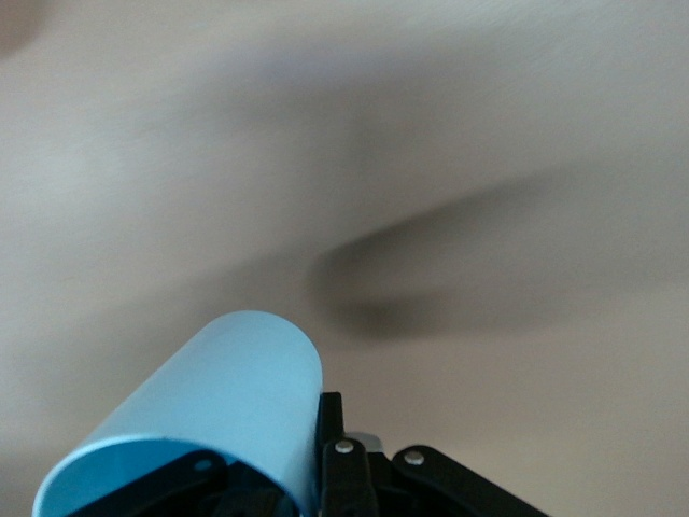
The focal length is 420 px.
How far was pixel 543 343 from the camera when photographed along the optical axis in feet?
0.711

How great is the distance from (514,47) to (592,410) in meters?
0.196

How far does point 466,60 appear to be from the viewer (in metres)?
0.164

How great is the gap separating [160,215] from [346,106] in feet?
0.381

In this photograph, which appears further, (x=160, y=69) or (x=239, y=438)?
(x=160, y=69)

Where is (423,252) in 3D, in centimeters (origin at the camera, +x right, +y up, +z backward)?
(3.8, 0.4, -20.6)

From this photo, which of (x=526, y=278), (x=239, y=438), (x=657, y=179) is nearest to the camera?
(x=239, y=438)

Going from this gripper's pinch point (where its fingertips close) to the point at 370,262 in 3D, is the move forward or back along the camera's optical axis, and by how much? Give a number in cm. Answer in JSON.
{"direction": "forward", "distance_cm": 5.0}

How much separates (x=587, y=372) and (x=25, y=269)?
33.6 cm

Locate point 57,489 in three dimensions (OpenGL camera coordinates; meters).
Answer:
(-0.077, -0.061, -0.110)

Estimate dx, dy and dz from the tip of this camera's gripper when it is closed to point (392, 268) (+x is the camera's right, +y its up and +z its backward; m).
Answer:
(0.034, 0.055, -0.049)

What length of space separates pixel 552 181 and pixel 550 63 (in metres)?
0.048

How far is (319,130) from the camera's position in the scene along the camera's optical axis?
187 mm

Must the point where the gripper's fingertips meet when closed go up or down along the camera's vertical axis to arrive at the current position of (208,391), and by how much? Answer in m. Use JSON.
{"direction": "up", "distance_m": 0.024}

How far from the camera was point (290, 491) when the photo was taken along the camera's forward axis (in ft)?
0.336

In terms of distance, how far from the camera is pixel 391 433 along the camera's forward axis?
268 mm

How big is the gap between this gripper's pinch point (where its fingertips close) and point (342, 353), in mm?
81

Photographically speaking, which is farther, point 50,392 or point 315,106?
point 50,392

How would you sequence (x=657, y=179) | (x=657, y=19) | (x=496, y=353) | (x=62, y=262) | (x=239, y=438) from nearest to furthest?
(x=239, y=438) → (x=657, y=19) → (x=657, y=179) → (x=496, y=353) → (x=62, y=262)

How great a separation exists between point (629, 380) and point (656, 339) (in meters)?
0.028

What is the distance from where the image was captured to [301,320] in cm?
23.9

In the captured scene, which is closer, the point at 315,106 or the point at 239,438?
the point at 239,438

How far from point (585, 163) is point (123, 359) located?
294 mm

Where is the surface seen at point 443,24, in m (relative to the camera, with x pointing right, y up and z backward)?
(0.037, 0.091, -0.160)

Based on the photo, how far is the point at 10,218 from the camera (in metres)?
0.241

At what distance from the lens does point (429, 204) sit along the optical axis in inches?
7.65

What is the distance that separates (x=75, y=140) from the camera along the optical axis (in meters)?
0.210
